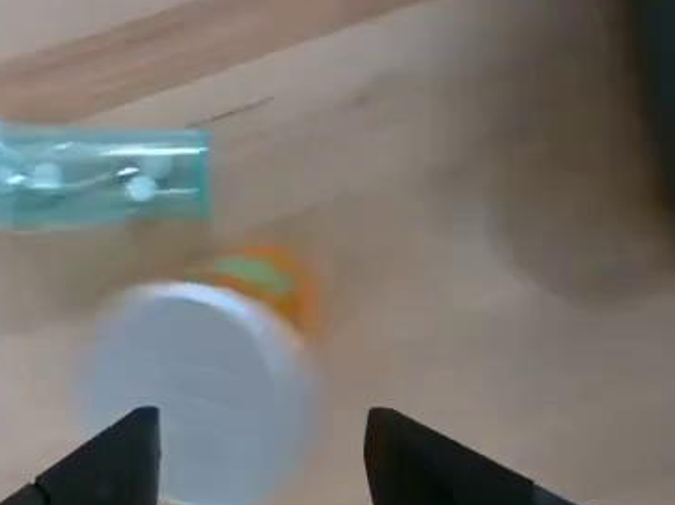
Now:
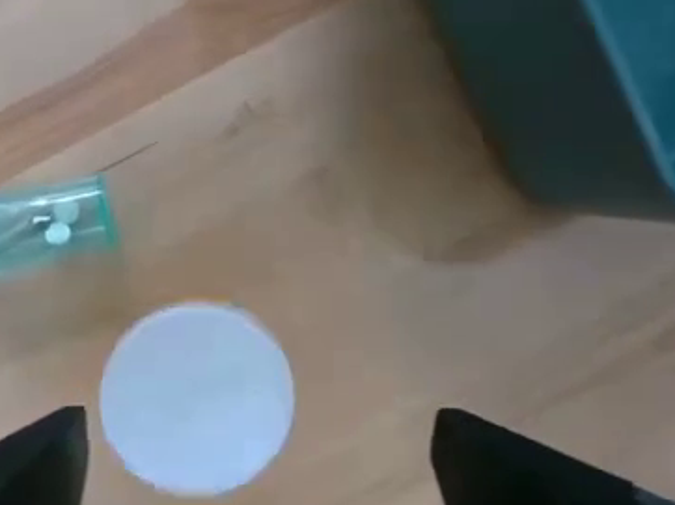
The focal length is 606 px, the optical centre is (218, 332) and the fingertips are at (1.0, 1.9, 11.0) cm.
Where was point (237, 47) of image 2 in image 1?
[384, 4]
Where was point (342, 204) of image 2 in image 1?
[467, 207]
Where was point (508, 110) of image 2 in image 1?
out of view
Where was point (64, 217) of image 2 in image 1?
[152, 171]
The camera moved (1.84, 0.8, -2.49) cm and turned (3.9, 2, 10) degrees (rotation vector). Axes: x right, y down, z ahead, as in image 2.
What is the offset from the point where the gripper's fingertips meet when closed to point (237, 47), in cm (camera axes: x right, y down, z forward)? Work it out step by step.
Same point in image 1: (384, 4)
Lens distortion: small
Corrected for the turn = (384, 4) rotated by (-3.9, -2, -10) degrees = (303, 37)
Disparity in x = 303 - 237 = 66 px
Pixels from centre = 303 - 218 = 85 px
Depth = (focal length · move right - pixels from centre · move ahead) / disparity = (606 · 1.84 - 85 · (-2.49)) / 66 = (1115.04 - (-211.65)) / 66 = 1326.69 / 66 = 20.1 cm
Right of the camera = (x - centre x) · depth / focal length = (237 - 218) · 20.1 / 606 = 0.6 cm
Down from the camera = (y - centre y) · depth / focal length = (47 - 332) · 20.1 / 606 = -9.5 cm
Offset = (right, down, depth) - fingertips = (0.6, -9.5, 20.1) - (1.0, 1.9, 11.0) = (-0.4, -11.4, 9.1) cm
Between the fingers? no
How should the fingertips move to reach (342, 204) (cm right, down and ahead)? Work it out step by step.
Same point in image 1: (467, 207)
Lens distortion: small
Corrected for the turn = (467, 207) rotated by (-3.9, -2, -10) degrees = (418, 212)
Disparity in x = 418 - 342 = 76 px
Pixels from centre = 418 - 218 = 200 px
Depth = (focal length · move right - pixels from centre · move ahead) / disparity = (606 · 1.84 - 200 · (-2.49)) / 76 = (1115.04 - (-498)) / 76 = 1613.04 / 76 = 21.2 cm
Right of the camera = (x - centre x) · depth / focal length = (342 - 218) · 21.2 / 606 = 4.3 cm
Down from the camera = (y - centre y) · depth / focal length = (204 - 332) · 21.2 / 606 = -4.5 cm
Offset = (right, down, depth) - fingertips = (4.3, -4.5, 21.2) - (1.0, 1.9, 11.0) = (3.3, -6.4, 10.2) cm
Between the fingers? no
